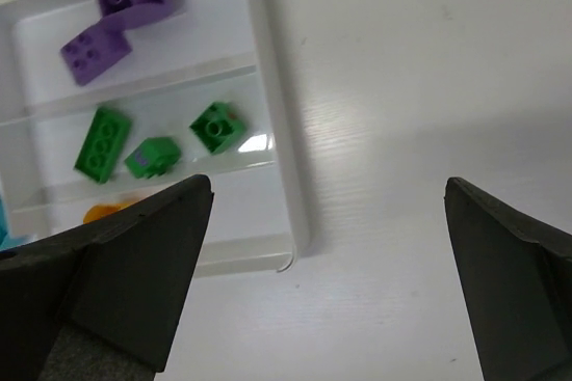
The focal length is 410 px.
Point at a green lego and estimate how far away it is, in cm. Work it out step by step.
Pixel: (105, 141)
Edge pixels: (90, 177), (117, 110)
Span in the image = √((117 - 90)² + (177 - 110)²) = 72 px
Physical span ≈ 6.8 cm
Depth = focal length · physical span / span in the image = 410 · 6.8 / 72 = 38.7 cm
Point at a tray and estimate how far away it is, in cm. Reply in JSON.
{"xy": [206, 54], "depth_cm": 35.3}
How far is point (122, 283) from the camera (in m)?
0.092
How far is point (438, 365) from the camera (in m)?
0.331
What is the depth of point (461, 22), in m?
0.315
